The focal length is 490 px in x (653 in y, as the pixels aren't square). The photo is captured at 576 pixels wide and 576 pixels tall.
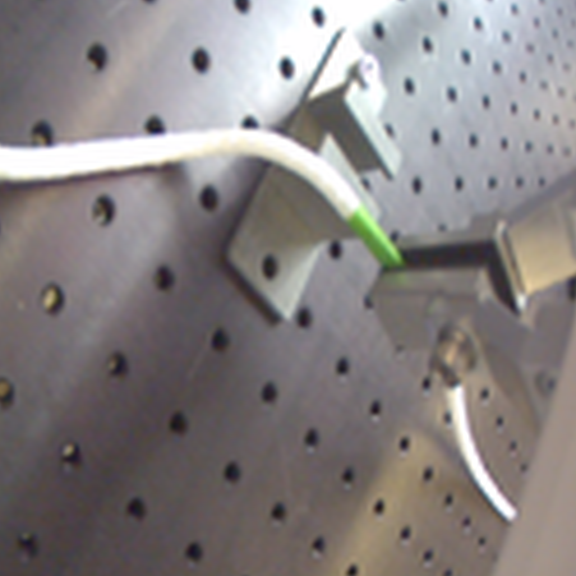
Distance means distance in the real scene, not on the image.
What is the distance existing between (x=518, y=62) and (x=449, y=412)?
17.5 cm

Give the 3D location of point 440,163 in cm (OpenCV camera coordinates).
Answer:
(7.4, -4.5, 22.5)

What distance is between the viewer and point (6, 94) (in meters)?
0.115

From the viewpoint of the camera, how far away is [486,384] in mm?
255

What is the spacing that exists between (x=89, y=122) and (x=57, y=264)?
0.032 meters

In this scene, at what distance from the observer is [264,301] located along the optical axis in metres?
0.166

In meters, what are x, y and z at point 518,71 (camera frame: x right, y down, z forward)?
(0.148, -0.105, 0.277)

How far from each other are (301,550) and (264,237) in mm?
93

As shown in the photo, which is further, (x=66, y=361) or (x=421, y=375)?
(x=421, y=375)

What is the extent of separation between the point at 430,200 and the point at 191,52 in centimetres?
12.5

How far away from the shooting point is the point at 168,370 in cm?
14.7

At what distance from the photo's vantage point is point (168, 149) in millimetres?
137

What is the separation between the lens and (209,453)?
0.510ft

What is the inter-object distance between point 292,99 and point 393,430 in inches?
4.54

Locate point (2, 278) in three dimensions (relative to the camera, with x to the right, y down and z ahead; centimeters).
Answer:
(-7.8, -0.2, 11.7)

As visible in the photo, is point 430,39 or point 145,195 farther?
point 430,39

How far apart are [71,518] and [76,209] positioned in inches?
2.69

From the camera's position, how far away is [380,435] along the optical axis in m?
0.203

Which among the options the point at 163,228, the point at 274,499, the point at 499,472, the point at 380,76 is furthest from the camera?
the point at 499,472

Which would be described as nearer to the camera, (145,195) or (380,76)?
(145,195)

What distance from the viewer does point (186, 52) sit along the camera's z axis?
0.484ft

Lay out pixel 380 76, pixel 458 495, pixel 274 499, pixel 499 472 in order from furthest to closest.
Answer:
pixel 499 472 > pixel 458 495 > pixel 380 76 > pixel 274 499

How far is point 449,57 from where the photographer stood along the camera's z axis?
23.0 centimetres
